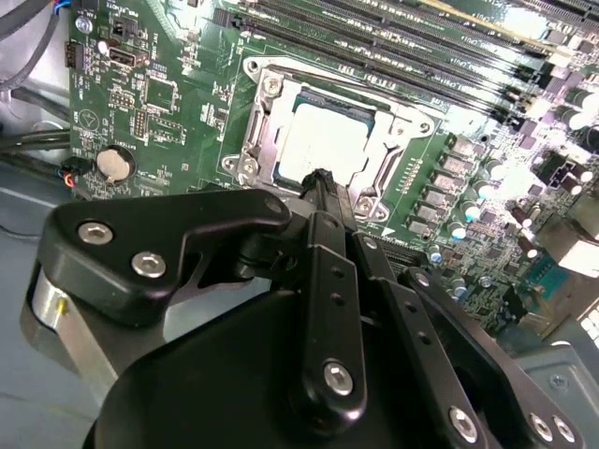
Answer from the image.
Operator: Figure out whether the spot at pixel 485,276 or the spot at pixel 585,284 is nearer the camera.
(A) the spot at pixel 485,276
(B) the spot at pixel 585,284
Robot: (B) the spot at pixel 585,284
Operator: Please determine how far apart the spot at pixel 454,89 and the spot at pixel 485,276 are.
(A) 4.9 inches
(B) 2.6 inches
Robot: (A) 4.9 inches
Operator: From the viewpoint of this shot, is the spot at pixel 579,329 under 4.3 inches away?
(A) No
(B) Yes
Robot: (A) No
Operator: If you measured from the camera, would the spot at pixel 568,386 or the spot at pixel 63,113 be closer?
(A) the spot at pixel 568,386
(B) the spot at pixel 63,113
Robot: (A) the spot at pixel 568,386
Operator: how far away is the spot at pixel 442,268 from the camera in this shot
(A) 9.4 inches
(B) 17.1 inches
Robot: (A) 9.4 inches
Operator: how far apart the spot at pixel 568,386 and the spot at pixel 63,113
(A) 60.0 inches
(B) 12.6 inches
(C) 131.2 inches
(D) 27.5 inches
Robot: (B) 12.6 inches
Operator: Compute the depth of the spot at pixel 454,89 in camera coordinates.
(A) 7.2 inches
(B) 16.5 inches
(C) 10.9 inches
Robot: (A) 7.2 inches
